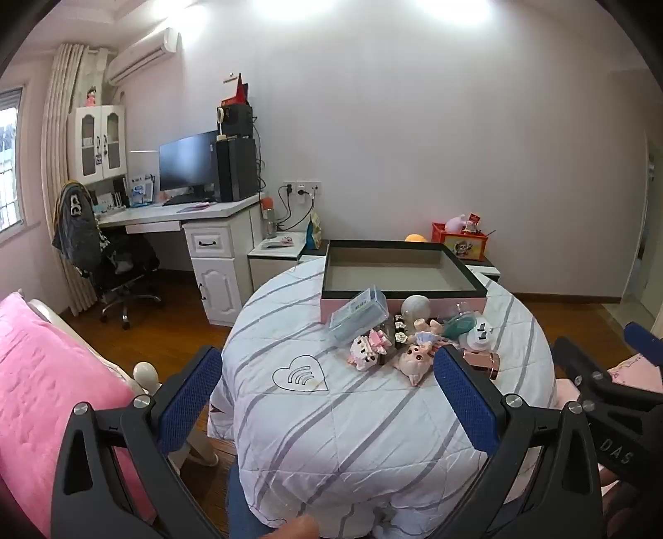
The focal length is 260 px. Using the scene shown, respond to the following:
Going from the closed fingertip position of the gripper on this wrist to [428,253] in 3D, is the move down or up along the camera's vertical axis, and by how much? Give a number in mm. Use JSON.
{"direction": "up", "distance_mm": 81}

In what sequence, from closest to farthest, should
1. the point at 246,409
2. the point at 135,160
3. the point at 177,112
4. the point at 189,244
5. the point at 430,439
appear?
the point at 430,439 < the point at 246,409 < the point at 189,244 < the point at 177,112 < the point at 135,160

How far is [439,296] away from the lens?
370mm

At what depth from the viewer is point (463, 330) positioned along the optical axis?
0.316 m

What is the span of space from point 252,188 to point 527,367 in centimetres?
156.8

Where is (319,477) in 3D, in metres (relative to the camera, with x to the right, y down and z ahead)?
(-0.006, 0.210, 0.200)

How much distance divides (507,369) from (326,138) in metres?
1.523

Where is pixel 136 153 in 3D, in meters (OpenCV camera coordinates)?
(-1.691, -1.066, 1.623)

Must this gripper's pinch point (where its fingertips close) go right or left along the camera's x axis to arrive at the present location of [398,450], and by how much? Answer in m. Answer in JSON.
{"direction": "right", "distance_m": 0.072}

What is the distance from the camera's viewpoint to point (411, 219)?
5.118 ft

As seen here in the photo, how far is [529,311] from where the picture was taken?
1.285 ft

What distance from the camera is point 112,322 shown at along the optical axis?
141.1 cm

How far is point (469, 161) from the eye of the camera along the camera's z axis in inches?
52.29

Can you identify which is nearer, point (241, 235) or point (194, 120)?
point (241, 235)

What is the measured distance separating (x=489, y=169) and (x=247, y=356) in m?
1.733

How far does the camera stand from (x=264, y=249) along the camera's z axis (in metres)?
1.447

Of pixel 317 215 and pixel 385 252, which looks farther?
pixel 317 215

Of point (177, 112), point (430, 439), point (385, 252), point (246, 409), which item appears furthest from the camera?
point (177, 112)

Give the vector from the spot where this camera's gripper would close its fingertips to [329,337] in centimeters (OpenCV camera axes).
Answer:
(0.6, 6.0, 23.5)

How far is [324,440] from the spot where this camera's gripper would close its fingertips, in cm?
16.1

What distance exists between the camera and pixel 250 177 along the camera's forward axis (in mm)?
1417

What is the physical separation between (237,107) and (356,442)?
1.542 meters

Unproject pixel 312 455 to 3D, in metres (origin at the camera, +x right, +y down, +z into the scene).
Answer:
(-0.014, 0.184, 0.210)

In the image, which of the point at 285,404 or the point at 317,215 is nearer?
the point at 285,404

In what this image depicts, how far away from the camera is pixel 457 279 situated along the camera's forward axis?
1.576 ft

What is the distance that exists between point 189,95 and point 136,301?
169.9 cm

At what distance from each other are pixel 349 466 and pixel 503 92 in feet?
6.548
